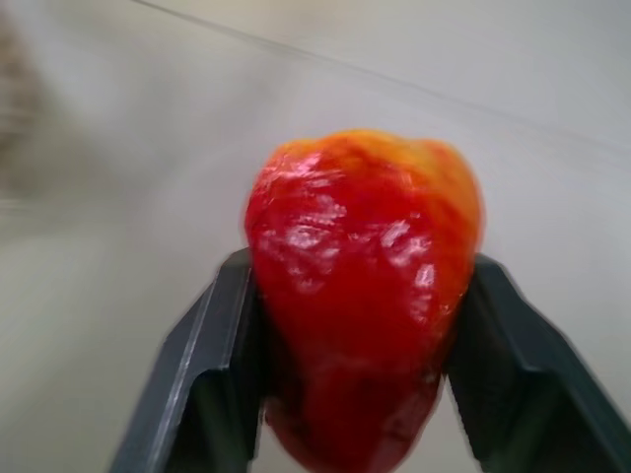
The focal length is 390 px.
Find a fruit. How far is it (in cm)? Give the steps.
Position in the image: (365, 217)
Endpoints: (264, 301), (458, 301)
Span in pixels = 458 - 264 = 194 px
Real span ~ 3.4 cm
Distance = focal length * real span / span in pixels = 390 * 3.4 / 194 = 6.8 cm
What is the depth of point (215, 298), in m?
0.066
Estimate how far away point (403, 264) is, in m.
0.063
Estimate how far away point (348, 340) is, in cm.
6.3
